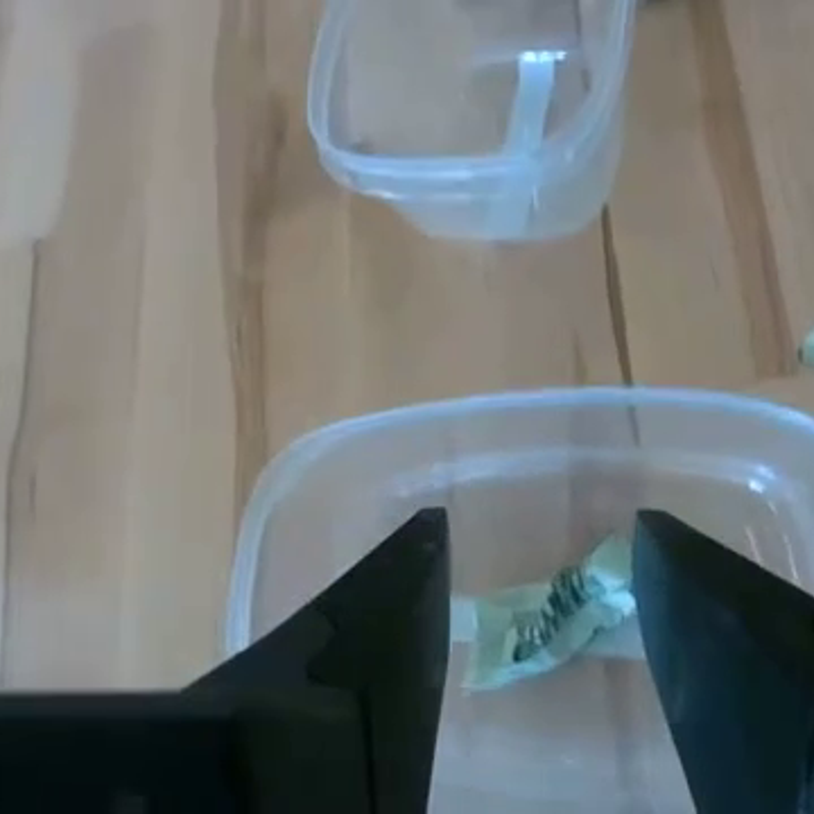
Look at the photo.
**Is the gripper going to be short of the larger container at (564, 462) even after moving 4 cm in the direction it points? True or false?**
True

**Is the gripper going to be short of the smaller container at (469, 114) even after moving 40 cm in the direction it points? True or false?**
False

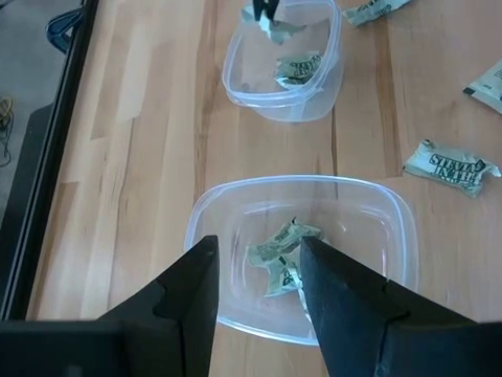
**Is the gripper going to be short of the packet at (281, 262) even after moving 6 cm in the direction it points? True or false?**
True

